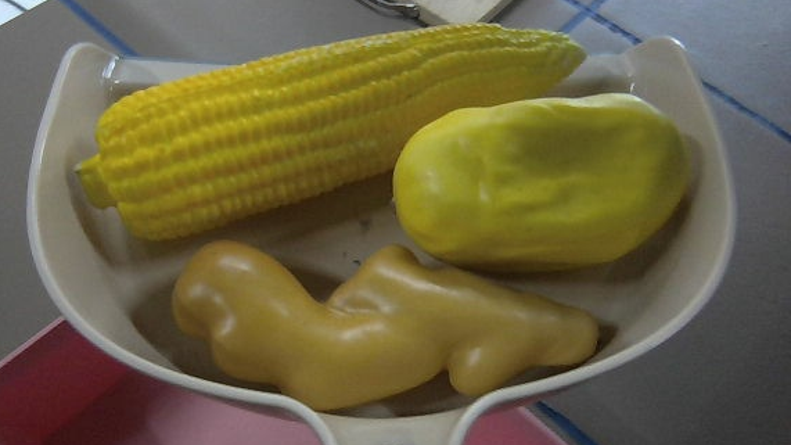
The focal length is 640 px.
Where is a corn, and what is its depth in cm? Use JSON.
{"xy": [204, 150], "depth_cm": 19.7}
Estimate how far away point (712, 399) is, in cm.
49.7
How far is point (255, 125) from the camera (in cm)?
19.9
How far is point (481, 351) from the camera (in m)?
0.18
